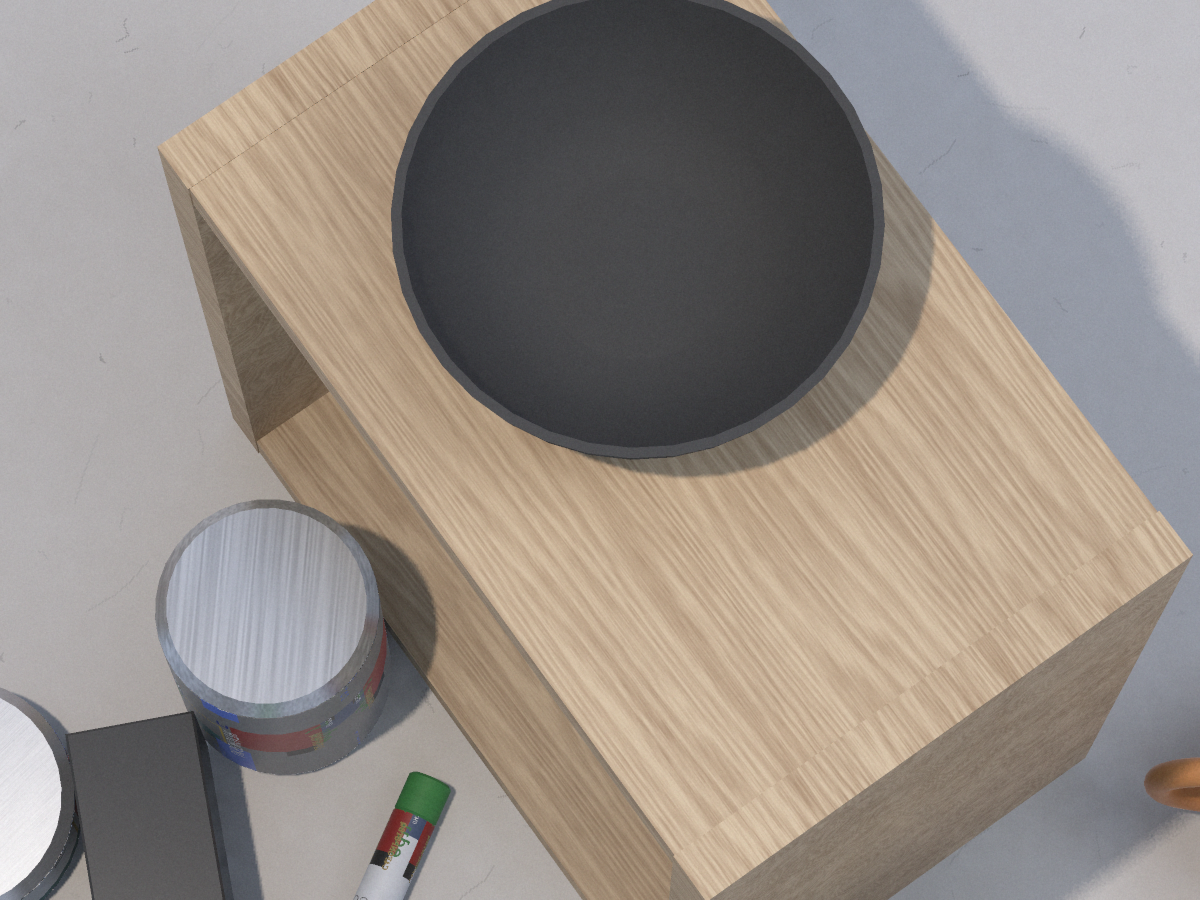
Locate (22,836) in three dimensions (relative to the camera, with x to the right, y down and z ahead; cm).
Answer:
(-19.7, 13.2, 166.2)

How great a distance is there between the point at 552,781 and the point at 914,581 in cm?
31.6

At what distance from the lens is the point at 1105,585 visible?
1.40 meters

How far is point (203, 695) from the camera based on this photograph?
1.60m

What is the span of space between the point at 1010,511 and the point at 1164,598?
0.232 ft

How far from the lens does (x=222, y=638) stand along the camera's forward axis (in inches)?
63.07

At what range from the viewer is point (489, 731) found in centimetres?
169.0

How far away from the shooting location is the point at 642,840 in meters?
1.68

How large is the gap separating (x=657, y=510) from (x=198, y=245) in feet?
0.60

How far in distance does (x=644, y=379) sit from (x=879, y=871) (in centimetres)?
25.8

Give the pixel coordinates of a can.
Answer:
[275, 635]

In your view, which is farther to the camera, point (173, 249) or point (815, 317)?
point (173, 249)

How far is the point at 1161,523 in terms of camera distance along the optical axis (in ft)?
4.60

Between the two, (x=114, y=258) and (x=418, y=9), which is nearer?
(x=418, y=9)

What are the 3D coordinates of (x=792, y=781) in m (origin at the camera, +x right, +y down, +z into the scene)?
(0.055, 0.094, 1.384)

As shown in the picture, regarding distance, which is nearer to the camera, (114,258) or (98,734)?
(98,734)

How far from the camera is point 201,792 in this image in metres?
1.63

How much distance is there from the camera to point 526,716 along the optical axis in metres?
1.69
